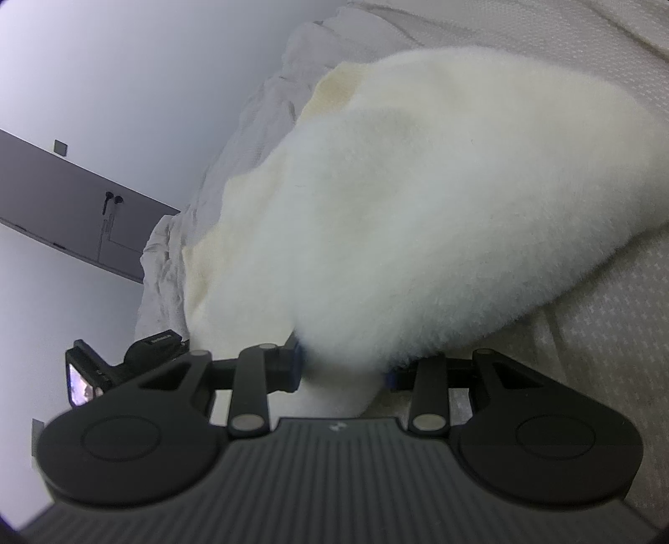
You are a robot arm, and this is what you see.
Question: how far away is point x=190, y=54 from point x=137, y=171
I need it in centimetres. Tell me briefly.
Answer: The straight-line distance between point x=137, y=171 and point x=190, y=54 is 63.1 cm.

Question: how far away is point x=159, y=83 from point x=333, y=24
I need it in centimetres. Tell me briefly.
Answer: The straight-line distance between point x=333, y=24 and point x=159, y=83 is 82.1 cm.

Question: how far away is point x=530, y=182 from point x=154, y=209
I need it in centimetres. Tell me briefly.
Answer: The straight-line distance between point x=154, y=209 and point x=530, y=182 is 166.4 cm.

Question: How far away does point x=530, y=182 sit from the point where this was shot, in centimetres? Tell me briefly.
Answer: The camera sees point x=530, y=182 at a depth of 8.7 cm.

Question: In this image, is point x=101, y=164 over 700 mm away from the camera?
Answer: yes

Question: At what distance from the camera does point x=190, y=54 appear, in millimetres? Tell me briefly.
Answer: Seen from the camera, point x=190, y=54 lies at a depth of 822 mm.

